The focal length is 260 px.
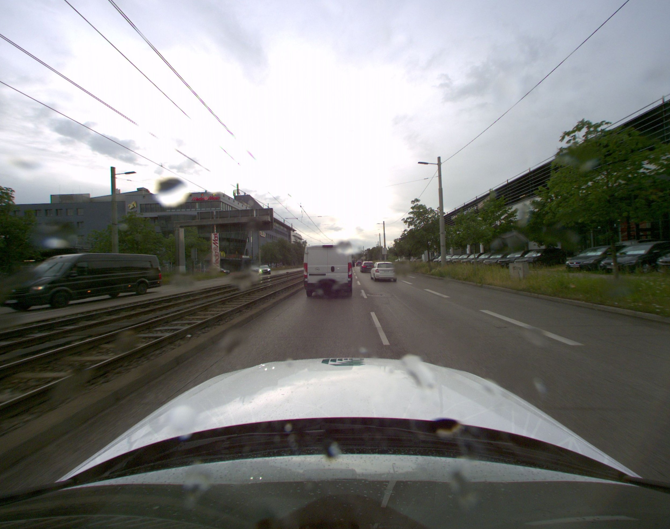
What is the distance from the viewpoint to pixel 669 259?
11.3 metres

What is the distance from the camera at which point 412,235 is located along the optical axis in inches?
1106

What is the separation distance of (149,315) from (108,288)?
887 centimetres

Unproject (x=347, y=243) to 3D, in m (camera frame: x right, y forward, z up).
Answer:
(0.47, 10.17, 0.81)

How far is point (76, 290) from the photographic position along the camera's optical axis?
12783mm

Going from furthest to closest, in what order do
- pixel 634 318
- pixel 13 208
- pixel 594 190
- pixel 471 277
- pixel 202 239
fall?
pixel 202 239, pixel 13 208, pixel 471 277, pixel 594 190, pixel 634 318

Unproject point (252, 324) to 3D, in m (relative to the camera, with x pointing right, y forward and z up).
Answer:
(-2.02, 6.48, -1.47)

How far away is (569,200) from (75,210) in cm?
9758

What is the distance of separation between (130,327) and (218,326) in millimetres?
2181

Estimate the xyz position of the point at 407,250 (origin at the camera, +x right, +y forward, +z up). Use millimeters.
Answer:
(10250, 36255, 1936)

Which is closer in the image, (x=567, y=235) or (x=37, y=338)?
(x=37, y=338)

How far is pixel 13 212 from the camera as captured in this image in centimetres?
1914

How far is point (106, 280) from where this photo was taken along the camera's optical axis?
14.1 metres

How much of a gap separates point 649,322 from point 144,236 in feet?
120

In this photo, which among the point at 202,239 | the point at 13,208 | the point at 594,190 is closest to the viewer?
the point at 594,190

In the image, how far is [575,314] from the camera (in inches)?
272

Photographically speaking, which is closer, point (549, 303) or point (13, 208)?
point (549, 303)

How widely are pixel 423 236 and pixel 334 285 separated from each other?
67.8 ft

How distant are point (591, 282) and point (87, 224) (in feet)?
314

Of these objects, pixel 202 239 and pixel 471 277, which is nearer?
pixel 471 277

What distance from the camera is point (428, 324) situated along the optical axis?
6.25m

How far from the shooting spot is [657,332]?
5111mm

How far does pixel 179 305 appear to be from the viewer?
1021 centimetres
